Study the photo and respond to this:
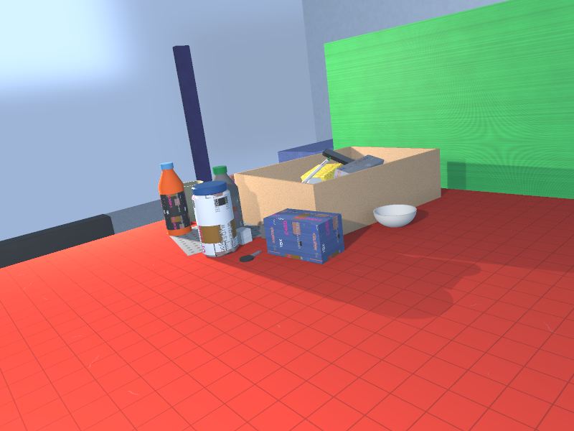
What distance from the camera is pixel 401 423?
386mm

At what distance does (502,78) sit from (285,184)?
66.7 centimetres

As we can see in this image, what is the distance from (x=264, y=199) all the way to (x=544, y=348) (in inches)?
24.94

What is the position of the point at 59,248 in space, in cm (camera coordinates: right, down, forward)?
(-119.8, 17.2, 229.2)

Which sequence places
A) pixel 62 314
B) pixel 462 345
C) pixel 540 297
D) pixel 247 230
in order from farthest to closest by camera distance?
1. pixel 247 230
2. pixel 62 314
3. pixel 540 297
4. pixel 462 345

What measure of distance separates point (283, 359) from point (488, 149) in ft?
3.143

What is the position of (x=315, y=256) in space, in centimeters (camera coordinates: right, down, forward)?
(5.0, 7.2, 76.3)

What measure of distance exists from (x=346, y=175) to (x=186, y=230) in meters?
0.413

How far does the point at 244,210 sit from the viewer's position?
3.494ft

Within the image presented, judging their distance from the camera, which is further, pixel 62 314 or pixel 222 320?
pixel 62 314

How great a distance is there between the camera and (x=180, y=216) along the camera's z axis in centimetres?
102.7

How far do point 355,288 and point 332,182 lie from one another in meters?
0.265

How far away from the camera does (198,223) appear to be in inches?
33.47

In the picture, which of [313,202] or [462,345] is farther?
[313,202]

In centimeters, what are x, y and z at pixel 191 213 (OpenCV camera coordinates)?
(-25.1, -0.5, 114.1)

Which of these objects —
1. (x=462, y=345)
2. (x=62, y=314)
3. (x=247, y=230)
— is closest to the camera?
(x=462, y=345)

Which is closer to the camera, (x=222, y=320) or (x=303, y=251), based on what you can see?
(x=222, y=320)

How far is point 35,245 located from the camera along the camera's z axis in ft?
7.272

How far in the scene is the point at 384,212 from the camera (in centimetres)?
94.6

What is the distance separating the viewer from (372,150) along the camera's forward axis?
1.210m

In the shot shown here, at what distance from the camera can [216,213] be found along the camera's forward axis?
0.832m

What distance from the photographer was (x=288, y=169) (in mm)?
1150

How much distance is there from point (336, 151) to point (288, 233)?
0.523m
